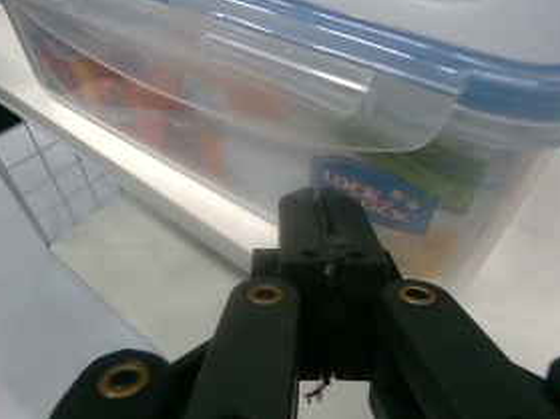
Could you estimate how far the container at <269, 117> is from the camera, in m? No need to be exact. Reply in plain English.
It's roughly 0.11 meters from the lens.
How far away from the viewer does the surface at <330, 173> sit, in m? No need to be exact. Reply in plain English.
Approximately 0.12 meters.
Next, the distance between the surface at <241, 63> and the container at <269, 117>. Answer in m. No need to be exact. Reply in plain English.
Looks like 0.02 meters.
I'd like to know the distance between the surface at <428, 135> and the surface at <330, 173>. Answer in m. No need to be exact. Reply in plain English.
~0.04 meters
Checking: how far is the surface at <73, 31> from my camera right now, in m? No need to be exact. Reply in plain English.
Somewhere near 0.16 meters.
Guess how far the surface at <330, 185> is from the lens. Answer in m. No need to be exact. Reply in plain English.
The depth is 0.13 meters.
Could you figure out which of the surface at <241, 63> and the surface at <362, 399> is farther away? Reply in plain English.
the surface at <362, 399>
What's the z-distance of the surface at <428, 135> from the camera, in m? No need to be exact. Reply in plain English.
0.08 meters.
